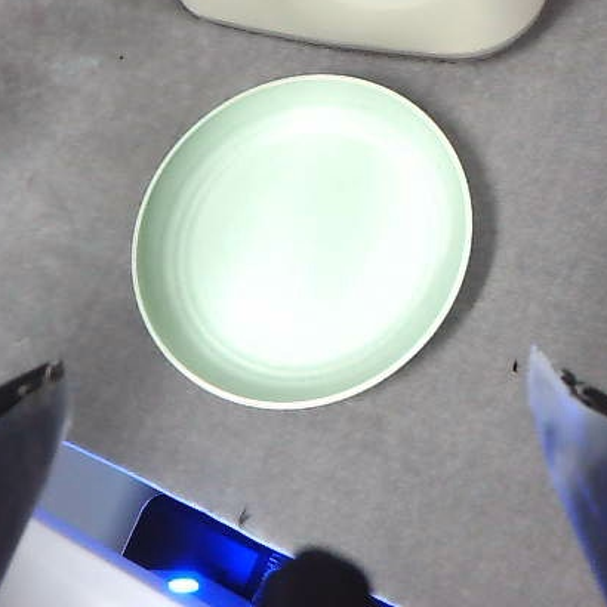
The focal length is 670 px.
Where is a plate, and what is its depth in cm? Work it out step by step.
Pixel: (301, 245)
Edges: (177, 366), (427, 116)
Size in the image = √((427 - 177)² + (366 - 116)²) = 354 px
Physical size ≈ 19.8 cm
Depth = focal length · physical size / size in the image = 670 · 19.8 / 354 = 37.5 cm
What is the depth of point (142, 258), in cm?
40.0
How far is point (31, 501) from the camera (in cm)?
11.4
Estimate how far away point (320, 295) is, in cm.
38.0
